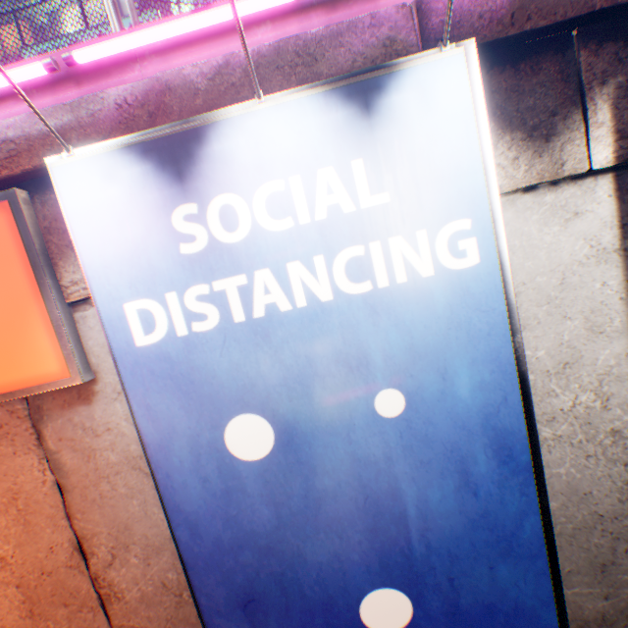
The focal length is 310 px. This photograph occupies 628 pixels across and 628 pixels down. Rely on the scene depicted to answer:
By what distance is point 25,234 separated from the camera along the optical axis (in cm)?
256

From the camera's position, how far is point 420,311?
204 cm

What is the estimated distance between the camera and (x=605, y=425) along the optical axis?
2818 mm

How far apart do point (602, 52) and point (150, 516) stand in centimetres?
550

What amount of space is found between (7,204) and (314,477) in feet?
10.6

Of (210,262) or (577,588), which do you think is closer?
(210,262)

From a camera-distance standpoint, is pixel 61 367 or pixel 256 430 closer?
pixel 256 430

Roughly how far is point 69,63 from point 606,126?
4.37 meters

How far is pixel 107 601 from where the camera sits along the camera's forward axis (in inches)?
126

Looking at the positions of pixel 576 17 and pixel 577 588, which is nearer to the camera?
pixel 576 17

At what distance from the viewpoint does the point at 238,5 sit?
8.28 ft

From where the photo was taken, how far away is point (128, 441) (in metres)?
2.95

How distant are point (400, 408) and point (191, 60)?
3404mm

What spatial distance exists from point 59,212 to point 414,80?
2.89 m

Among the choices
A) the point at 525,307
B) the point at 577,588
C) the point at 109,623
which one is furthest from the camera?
the point at 109,623

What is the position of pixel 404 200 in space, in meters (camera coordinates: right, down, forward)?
(0.56, -0.71, 1.95)

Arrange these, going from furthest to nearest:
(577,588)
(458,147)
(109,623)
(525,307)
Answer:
(109,623) → (577,588) → (525,307) → (458,147)

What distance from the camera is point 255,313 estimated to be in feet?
6.81

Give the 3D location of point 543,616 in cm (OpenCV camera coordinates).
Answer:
(170, 225, 233)

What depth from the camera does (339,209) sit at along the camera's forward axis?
1.97 m

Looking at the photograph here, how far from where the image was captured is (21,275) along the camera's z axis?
2.61 meters

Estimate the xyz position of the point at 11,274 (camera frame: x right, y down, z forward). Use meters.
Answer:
(-2.52, -0.33, 2.61)

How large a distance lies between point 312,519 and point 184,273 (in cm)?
195
